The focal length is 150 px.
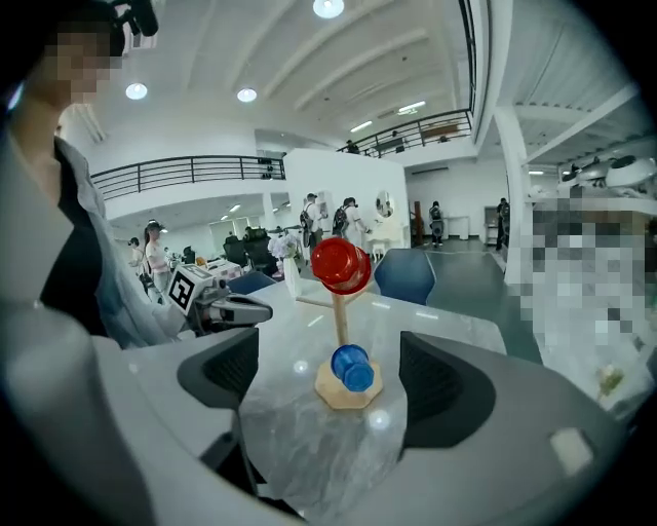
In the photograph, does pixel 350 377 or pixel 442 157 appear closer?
pixel 350 377

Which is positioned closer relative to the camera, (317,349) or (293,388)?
(293,388)

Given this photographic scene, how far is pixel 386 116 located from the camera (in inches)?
214.12

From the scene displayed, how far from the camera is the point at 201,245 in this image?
582.8cm

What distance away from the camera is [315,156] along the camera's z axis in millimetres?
4104

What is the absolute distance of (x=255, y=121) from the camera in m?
4.210

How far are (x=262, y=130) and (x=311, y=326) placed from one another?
22.532ft

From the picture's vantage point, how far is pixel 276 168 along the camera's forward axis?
530.1 cm

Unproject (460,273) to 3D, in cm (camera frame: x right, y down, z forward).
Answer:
(222.1, 29.8, 216.9)

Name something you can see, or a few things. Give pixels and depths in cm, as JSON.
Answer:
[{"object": "red cup", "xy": [340, 264], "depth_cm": 14.7}, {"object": "blue cup", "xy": [353, 369], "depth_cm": 20.3}]

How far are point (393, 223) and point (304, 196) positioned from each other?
301.0 centimetres

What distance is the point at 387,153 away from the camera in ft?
13.269

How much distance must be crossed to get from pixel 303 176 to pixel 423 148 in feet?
11.960

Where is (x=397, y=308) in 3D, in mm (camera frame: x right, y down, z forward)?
(268, 206, 563)

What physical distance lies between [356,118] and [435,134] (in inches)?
190.15

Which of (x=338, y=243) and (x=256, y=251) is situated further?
(x=256, y=251)

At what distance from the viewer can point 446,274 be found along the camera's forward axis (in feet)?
7.458

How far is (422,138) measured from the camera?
134.02 inches
